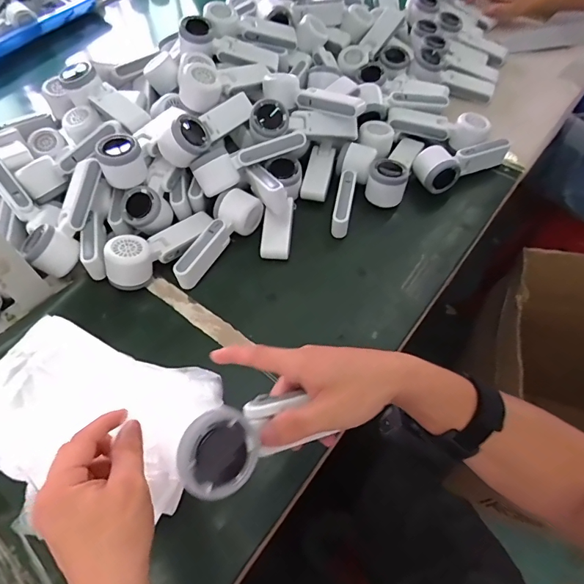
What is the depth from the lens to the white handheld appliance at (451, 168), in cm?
68.5
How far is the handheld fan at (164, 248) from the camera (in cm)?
58.6
